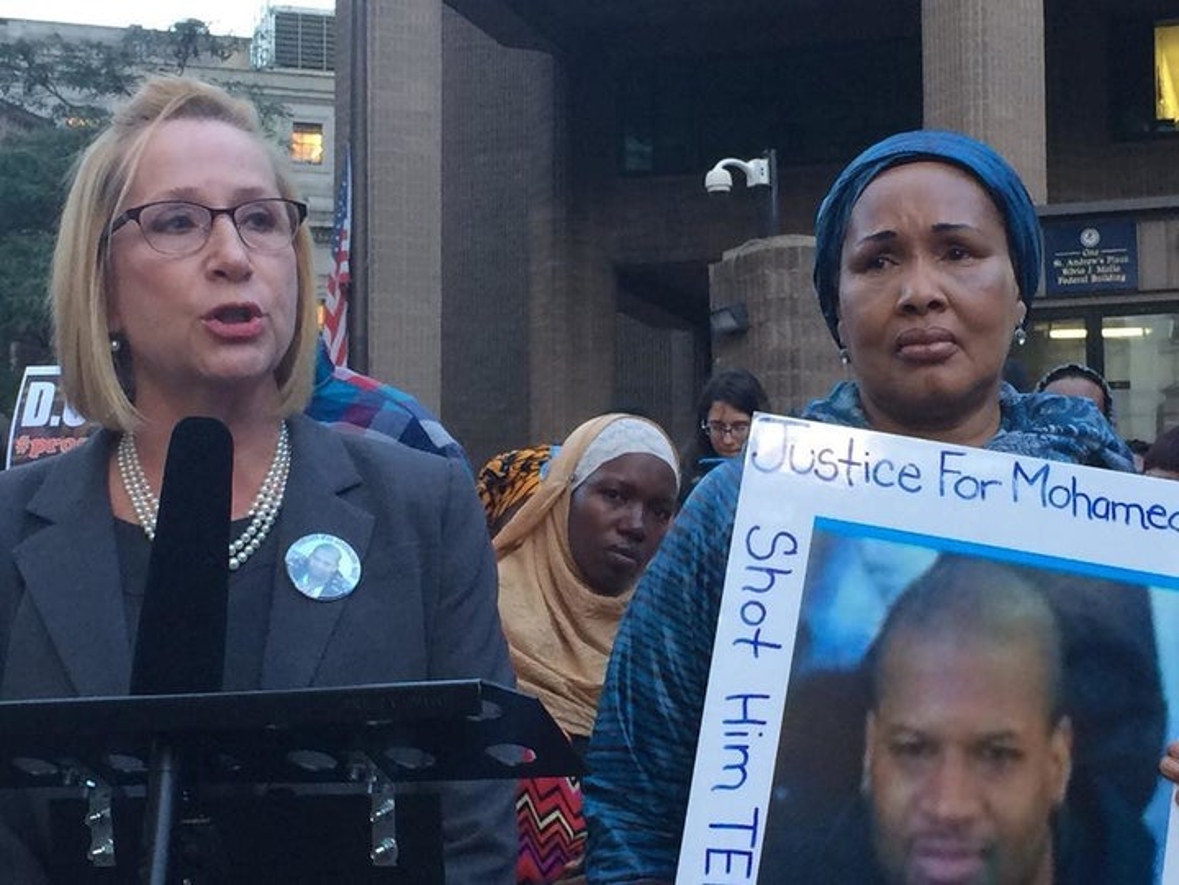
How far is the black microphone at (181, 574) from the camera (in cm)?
166.7
